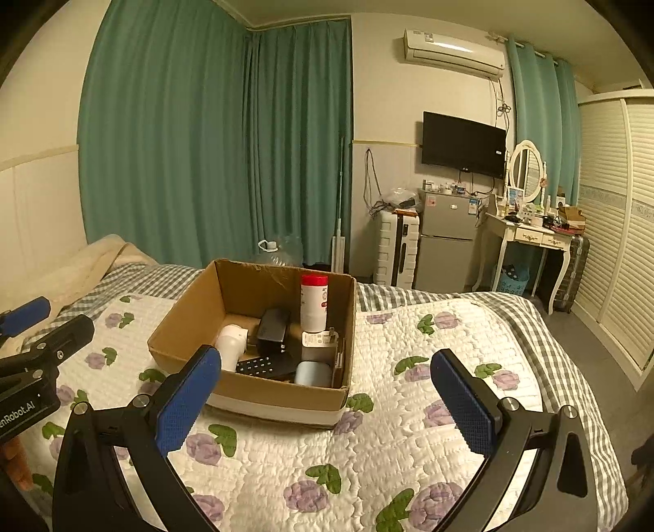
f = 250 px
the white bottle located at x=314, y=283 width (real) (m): 0.035
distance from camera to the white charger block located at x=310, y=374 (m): 0.312
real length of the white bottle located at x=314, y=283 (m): 0.078
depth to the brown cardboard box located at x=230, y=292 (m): 0.390
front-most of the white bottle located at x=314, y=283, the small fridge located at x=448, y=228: white bottle
